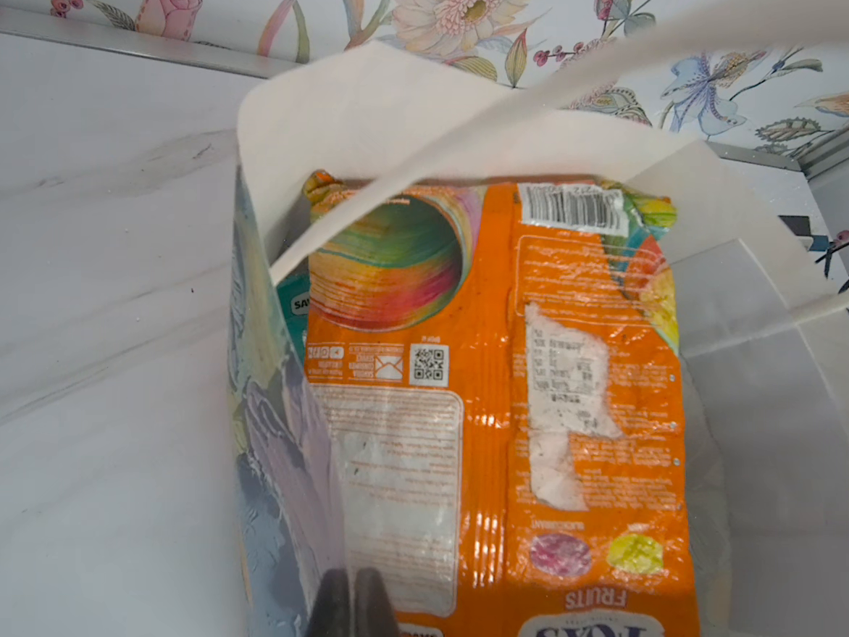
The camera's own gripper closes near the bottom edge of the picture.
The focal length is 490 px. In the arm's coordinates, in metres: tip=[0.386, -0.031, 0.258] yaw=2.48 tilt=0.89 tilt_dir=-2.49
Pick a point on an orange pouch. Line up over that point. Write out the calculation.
Orange pouch: at (492, 329)
Going straight down, the gripper lands at: (230, 556)
Gap right in the picture ≈ 0.053 m
Gap up in the picture ≈ 0.067 m
Picture right, in the arm's axes = (cos(yaw), sin(yaw)) = (cos(2.48), sin(2.48)) = (-0.789, 0.614)
Picture up, in the arm's axes = (-sin(yaw), cos(yaw)) = (-0.614, -0.789)
Move = gap right * picture right + gap up * picture up = 0.053 * (-0.789, 0.614) + 0.067 * (-0.614, -0.789) = (-0.083, -0.020) m
Goal = tip + move = (0.386, -0.031) + (-0.083, -0.020) = (0.303, -0.051) m
Distance to move = sqrt((-0.083)^2 + (-0.020)^2) = 0.085 m
Lined up before moving (within 0.02 m)? 0.085 >= 0.02, so no
